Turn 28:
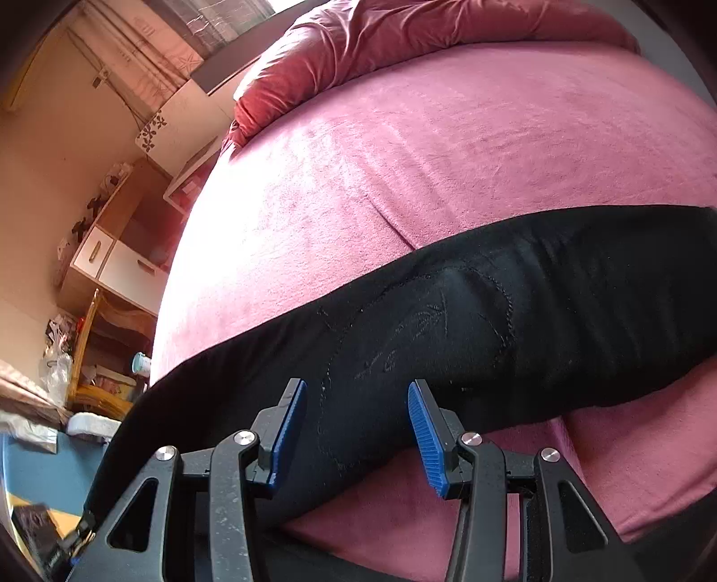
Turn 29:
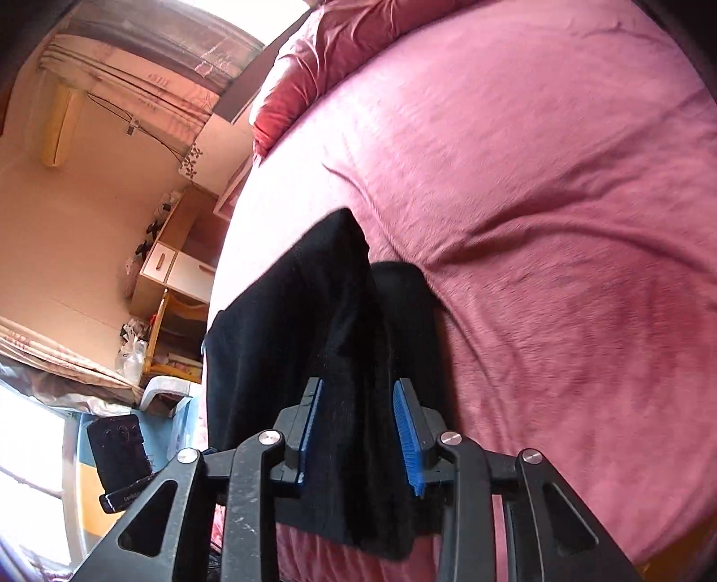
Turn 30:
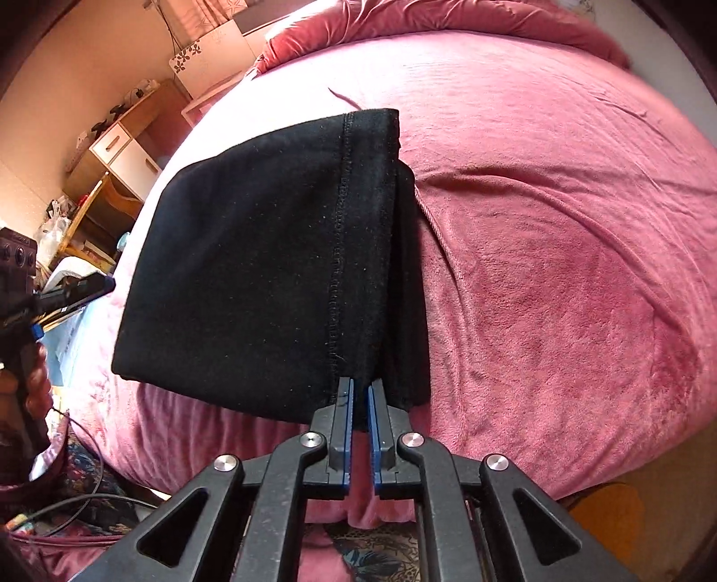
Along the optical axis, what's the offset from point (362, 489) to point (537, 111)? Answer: Looks like 8.4 centimetres.
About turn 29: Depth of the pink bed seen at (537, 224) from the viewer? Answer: The pink bed seen at (537, 224) sits about 15.2 centimetres away.
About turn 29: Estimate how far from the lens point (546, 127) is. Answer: 15.6 centimetres or so.
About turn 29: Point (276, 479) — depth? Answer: That's 6.5 centimetres.
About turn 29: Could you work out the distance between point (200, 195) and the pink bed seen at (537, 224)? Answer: About 234.4 centimetres apart.
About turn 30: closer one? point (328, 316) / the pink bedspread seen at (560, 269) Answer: Point (328, 316) is nearer.
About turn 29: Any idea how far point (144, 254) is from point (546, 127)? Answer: Around 234.6 centimetres, point to point.
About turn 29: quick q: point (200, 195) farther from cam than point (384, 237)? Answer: Yes.
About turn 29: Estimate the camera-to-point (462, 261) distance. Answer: Around 19.0 centimetres.
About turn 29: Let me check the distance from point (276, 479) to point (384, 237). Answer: Approximately 22.3 centimetres.
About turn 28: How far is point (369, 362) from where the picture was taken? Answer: It's 17.0 centimetres away.
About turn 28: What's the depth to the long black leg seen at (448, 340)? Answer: Its depth is about 14.9 centimetres.
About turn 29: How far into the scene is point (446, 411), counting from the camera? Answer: 15.4 centimetres.
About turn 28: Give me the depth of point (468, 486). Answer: The depth is 6.0 centimetres.
